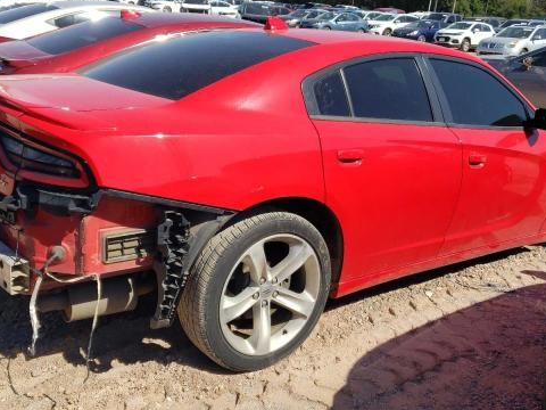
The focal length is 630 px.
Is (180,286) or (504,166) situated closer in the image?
(180,286)

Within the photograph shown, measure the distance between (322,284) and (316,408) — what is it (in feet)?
2.06

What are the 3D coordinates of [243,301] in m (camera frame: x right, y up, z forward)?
(-0.14, -0.45, 3.00)

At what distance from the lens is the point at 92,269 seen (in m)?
2.56

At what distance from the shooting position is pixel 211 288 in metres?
2.79

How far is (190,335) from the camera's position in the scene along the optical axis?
2.92m

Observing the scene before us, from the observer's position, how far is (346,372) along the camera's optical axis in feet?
10.5

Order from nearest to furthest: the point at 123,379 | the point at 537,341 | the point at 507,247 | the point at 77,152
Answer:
the point at 77,152 < the point at 123,379 < the point at 537,341 < the point at 507,247

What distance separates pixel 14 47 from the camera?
634 centimetres

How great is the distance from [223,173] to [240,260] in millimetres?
418

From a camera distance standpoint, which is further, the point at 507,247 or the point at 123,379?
the point at 507,247

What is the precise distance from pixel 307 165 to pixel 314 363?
1029mm

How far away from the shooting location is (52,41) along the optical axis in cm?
624

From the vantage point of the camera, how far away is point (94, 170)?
96.0 inches

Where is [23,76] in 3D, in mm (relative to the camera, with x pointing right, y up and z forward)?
(-1345, 690, 3442)

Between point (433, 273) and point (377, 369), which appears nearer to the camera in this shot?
point (377, 369)

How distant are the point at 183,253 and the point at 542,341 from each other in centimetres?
222

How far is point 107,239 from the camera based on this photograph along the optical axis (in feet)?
8.41

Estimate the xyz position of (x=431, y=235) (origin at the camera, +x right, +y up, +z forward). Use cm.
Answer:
(93, -18, 371)

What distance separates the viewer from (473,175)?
147 inches

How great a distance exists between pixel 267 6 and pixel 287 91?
36.7 metres

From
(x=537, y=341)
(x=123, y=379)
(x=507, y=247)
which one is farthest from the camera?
(x=507, y=247)

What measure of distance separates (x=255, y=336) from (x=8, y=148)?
141 centimetres
